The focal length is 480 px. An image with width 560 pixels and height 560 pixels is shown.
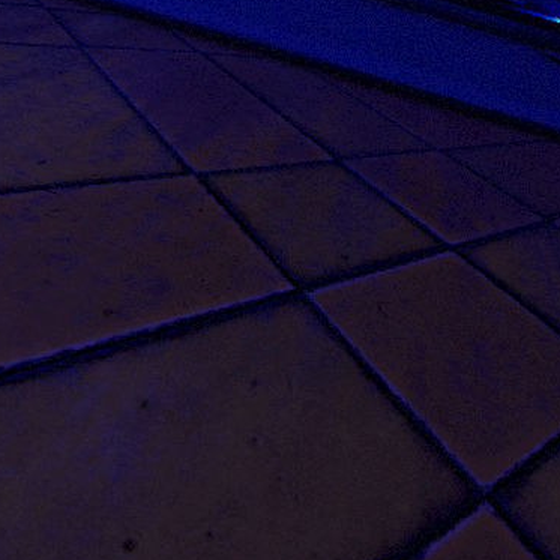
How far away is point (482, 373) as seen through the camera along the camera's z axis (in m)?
0.80

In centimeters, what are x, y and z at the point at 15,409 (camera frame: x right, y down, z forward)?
(-32, 16, 60)

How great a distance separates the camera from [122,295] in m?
0.79

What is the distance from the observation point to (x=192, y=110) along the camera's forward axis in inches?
56.6

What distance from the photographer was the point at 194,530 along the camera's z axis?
524mm

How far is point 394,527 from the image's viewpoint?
1.85ft

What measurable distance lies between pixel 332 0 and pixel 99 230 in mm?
4261

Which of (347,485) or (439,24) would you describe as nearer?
(347,485)

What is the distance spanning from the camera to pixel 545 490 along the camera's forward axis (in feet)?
2.10

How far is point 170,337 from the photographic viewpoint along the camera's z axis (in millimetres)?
735

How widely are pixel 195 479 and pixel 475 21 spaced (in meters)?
5.71

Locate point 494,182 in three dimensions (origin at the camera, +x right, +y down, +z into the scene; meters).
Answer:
(0.68, -0.31, 1.48)

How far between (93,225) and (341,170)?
2.25ft

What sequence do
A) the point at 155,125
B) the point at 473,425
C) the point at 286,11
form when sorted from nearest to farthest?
the point at 473,425 → the point at 155,125 → the point at 286,11

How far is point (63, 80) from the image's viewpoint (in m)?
1.42

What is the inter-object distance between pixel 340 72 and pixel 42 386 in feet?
6.08

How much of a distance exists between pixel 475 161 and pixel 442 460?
1.22 meters

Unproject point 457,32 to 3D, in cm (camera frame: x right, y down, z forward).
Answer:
(168, -233, 448)

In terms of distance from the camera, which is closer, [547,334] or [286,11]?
[547,334]

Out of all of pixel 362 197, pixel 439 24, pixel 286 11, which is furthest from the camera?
pixel 439 24

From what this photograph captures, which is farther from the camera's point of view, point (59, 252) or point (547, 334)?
point (547, 334)

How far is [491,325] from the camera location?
909mm

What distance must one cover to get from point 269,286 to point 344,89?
1329mm
